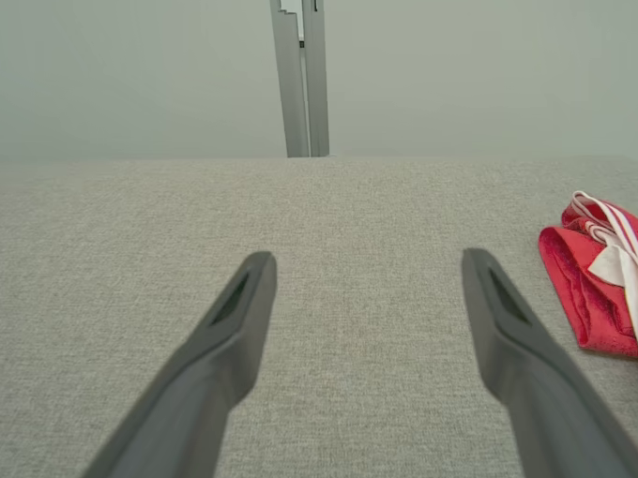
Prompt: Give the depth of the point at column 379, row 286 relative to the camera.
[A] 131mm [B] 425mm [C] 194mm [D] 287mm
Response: D

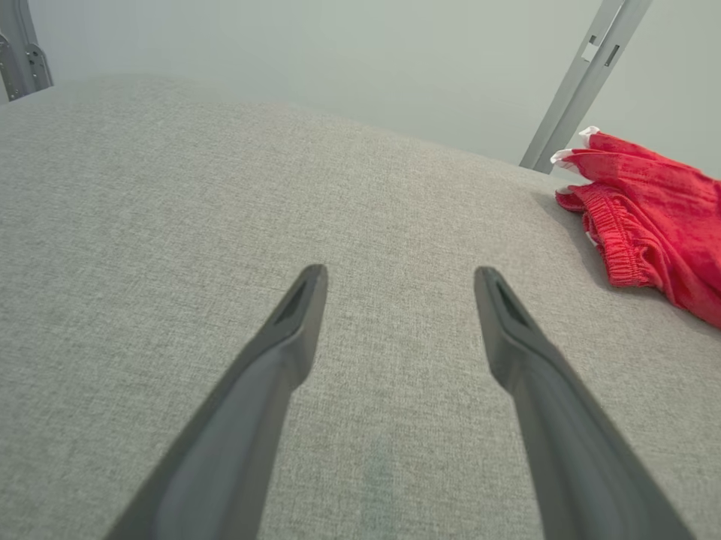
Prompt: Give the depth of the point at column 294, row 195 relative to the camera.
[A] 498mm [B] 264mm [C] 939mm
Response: B

